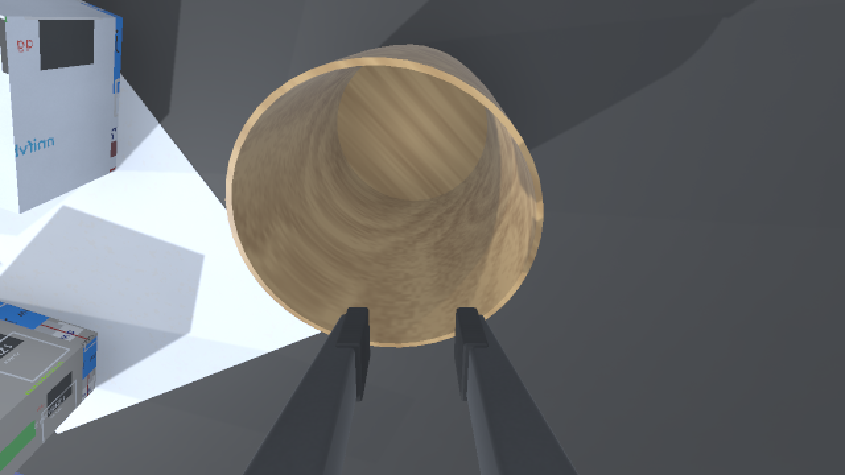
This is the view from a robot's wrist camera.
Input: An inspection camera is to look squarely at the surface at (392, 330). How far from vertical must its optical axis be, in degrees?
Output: 90 deg
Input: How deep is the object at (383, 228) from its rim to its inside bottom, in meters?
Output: 0.124 meters
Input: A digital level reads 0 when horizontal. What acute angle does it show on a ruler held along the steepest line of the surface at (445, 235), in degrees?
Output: 88 deg
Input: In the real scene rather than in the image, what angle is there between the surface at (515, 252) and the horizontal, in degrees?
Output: 90 deg
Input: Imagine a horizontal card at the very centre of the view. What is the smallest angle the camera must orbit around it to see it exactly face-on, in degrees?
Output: 28 deg
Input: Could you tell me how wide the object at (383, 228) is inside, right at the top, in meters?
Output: 0.092 meters
